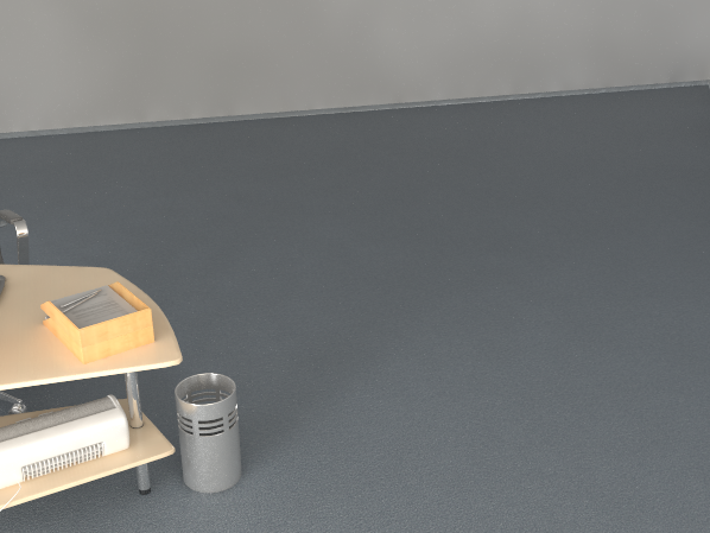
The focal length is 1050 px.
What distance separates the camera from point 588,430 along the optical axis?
4.05 metres

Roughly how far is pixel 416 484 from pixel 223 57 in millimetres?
4447

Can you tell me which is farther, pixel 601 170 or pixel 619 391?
pixel 601 170

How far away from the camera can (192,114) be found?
7539 millimetres

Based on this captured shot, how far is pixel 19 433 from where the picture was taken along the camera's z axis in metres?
3.32

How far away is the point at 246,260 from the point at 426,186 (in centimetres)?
144

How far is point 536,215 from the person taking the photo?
236 inches

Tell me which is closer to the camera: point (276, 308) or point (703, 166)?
point (276, 308)

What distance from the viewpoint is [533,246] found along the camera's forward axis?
221 inches

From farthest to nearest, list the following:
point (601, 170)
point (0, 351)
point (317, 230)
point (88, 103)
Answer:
point (88, 103)
point (601, 170)
point (317, 230)
point (0, 351)

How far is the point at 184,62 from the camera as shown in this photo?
24.2 feet

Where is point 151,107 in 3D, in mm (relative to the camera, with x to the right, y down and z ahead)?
(-1411, -1104, 7443)

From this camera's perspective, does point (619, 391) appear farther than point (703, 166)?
No

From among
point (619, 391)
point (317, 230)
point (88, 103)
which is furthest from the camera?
point (88, 103)

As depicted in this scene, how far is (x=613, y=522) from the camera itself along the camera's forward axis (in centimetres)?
354

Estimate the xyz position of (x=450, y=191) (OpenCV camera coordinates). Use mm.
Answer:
(578, -451, 6345)

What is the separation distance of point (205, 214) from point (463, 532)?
3.04 metres

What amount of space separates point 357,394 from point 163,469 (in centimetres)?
86

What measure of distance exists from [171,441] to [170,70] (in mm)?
3951

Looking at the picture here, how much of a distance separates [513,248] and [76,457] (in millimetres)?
2877

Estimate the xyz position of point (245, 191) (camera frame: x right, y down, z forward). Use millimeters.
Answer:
(-653, -446, 6353)

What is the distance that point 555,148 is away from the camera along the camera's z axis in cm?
705

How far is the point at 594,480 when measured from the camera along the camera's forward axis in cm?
376
